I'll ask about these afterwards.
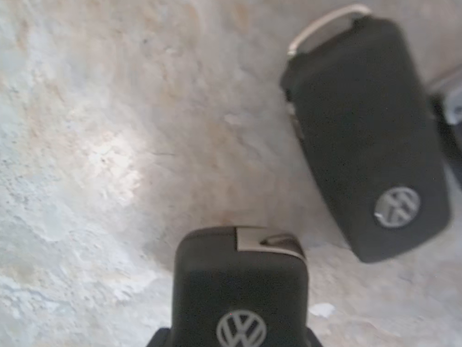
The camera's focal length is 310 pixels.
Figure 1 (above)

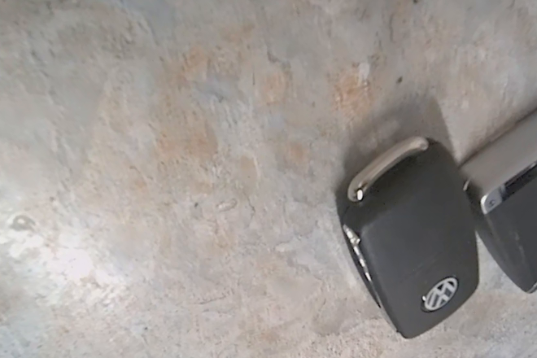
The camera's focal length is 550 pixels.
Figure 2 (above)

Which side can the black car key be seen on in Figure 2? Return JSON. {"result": "right"}
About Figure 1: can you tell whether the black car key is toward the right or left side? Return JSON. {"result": "right"}
